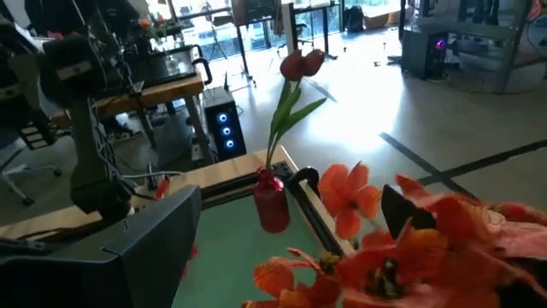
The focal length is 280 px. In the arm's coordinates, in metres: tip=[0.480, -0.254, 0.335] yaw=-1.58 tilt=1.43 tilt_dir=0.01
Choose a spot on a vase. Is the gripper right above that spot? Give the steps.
Vase: pixel (268, 189)
Spot straight below the gripper: below the picture
Offset right in the picture ≈ -0.048 m
Offset up in the picture ≈ 0.314 m
Picture right, in the arm's axes = (cos(yaw), sin(yaw)) = (cos(-1.58), sin(-1.58)) = (-0.009, -1.000)
Picture up, in the arm's axes = (-sin(yaw), cos(yaw)) = (1.000, -0.009)
Move = offset right · picture right + offset up · picture up = -0.048 · (-0.009, -1.000) + 0.314 · (1.000, -0.009) = (0.314, 0.045) m
New position = tip + move = (0.480, -0.254) + (0.314, 0.045) = (0.794, -0.209) m
Distance to move = √(0.314² + 0.045²) = 0.317 m
Lined up (within 0.02 m)? 0.317 ≥ 0.02, so no
